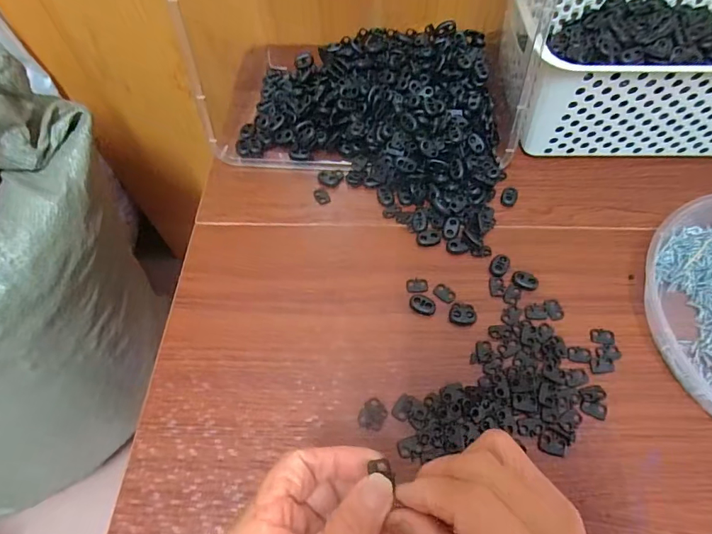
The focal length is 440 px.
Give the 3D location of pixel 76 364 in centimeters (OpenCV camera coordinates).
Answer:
(-33.5, 11.7, 54.4)

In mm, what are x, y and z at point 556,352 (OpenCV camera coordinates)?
(157, 67, 338)

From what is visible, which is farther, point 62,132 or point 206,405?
point 62,132

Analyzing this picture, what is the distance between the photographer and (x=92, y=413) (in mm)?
601

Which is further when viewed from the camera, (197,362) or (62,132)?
(62,132)

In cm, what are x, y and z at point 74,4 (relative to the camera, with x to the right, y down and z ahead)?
(-34.8, -32.5, 56.0)

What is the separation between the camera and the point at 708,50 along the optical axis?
0.41 meters

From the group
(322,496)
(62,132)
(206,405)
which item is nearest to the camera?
(322,496)

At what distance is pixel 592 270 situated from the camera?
0.38 meters

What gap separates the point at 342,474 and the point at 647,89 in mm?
394

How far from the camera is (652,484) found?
290mm

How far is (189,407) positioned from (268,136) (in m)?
0.27

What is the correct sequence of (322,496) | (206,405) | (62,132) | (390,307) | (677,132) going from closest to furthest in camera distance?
(322,496) → (206,405) → (390,307) → (677,132) → (62,132)

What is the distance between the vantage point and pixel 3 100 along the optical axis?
1.568ft

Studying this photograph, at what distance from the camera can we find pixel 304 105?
0.46 m

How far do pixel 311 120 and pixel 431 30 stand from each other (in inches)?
6.73

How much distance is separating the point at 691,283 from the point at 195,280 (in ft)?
1.38

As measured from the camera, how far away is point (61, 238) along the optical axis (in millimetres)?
477

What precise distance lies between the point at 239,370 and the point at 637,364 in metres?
0.31

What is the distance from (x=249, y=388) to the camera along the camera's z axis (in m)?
0.34

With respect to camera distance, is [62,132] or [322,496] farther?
[62,132]

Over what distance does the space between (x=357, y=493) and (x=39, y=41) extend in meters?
0.69

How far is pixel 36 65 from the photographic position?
1.985 feet
